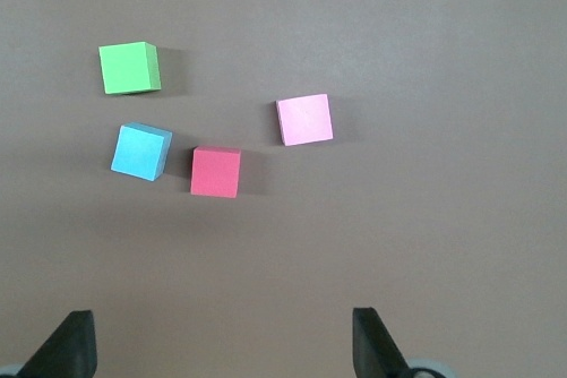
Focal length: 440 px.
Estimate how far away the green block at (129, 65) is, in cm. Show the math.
Actual size ≈ 5.9 cm
Opposite edges: (127, 44), (133, 91)
Size in the image = sqrt((133 - 127)^2 + (91 - 44)^2) = 47 px
Distance from the camera = focal length * actual size / size in the image = 440 * 5.9 / 47 = 55.2 cm
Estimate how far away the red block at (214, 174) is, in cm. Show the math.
Actual size ≈ 6.2 cm
Opposite edges: (213, 195), (217, 147)
Size in the image = sqrt((217 - 213)^2 + (195 - 147)^2) = 48 px
Distance from the camera = focal length * actual size / size in the image = 440 * 6.2 / 48 = 56.8 cm
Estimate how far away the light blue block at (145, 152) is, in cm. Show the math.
Actual size ≈ 6.4 cm
Opposite edges: (117, 145), (165, 157)
Size in the image = sqrt((165 - 117)^2 + (157 - 145)^2) = 49 px
Distance from the camera = focal length * actual size / size in the image = 440 * 6.4 / 49 = 57.5 cm
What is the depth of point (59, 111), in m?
0.625
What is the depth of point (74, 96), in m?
0.622
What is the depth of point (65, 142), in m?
0.631
